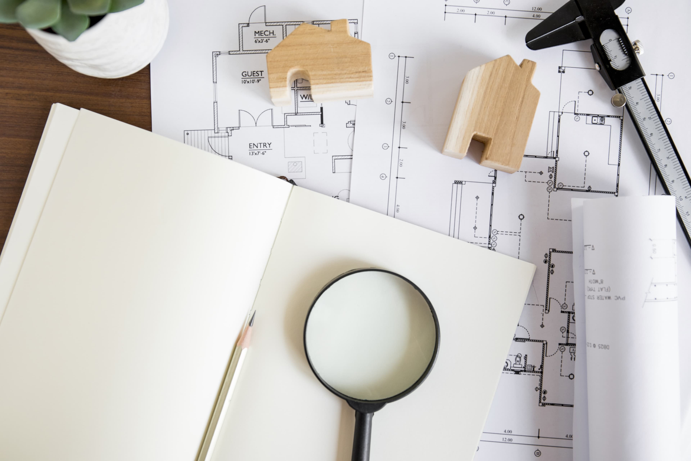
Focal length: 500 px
1. How distant is the light wood house block near x=495, y=112 from the black metal rim near x=403, y=392?
0.169 metres
2. How far is the black metal rim near x=403, y=392 from where the picture was taken?
0.272 metres
3. What is the distance between the magnifying glass lens near x=371, y=336 and the house figurine with arched doorway near x=321, y=64, measured point to point?
0.160 metres
4. At what distance from the camera does the house figurine with arched doorway near x=321, y=64 appear?
0.295 metres
5. What is the distance between the spot at x=113, y=319 and the spot at x=556, y=384, measured point to point?
0.260 metres
